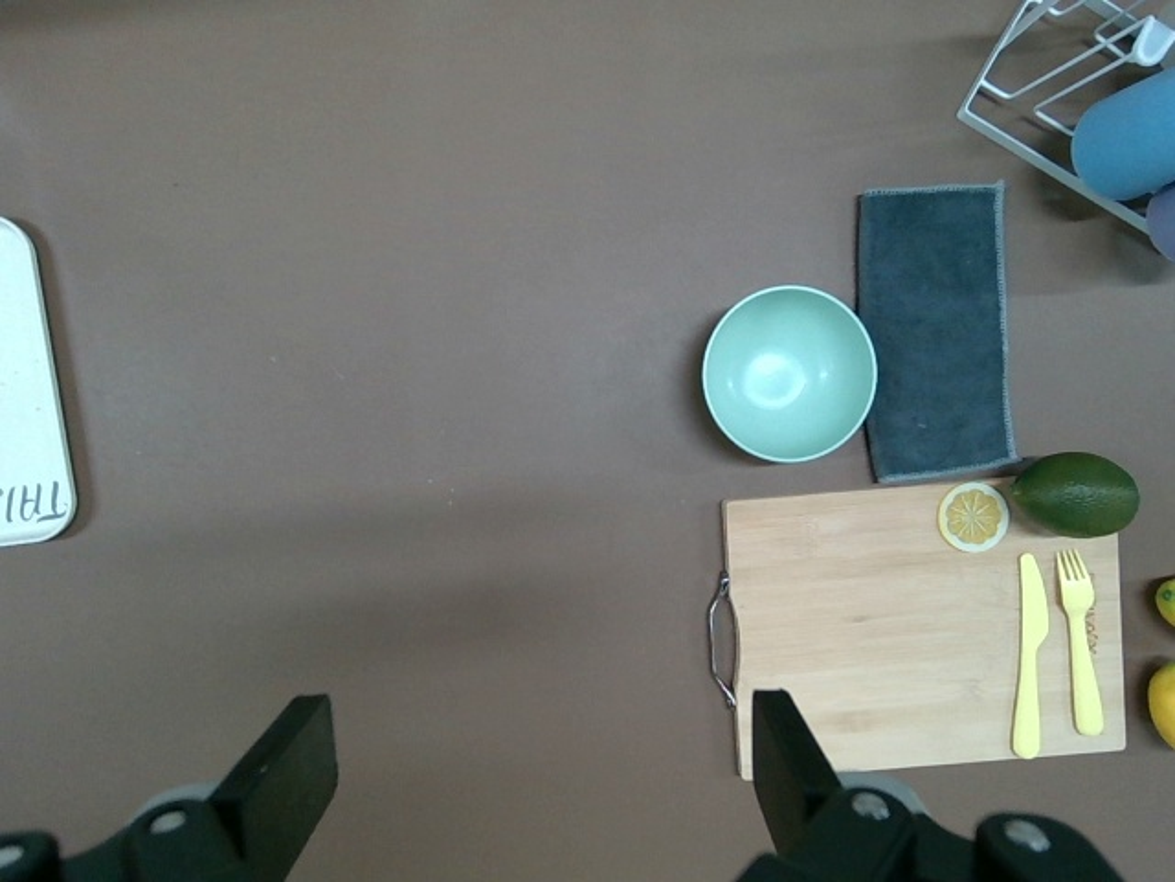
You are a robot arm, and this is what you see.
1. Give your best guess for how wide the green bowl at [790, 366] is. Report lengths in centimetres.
13.3 cm
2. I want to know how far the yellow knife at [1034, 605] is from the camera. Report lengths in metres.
0.587 m
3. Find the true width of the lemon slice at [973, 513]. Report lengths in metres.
0.058 m
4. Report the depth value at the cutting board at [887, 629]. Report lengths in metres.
0.585 m
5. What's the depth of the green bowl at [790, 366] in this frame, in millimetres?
578 mm
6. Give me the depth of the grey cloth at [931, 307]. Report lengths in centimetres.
58.5 cm
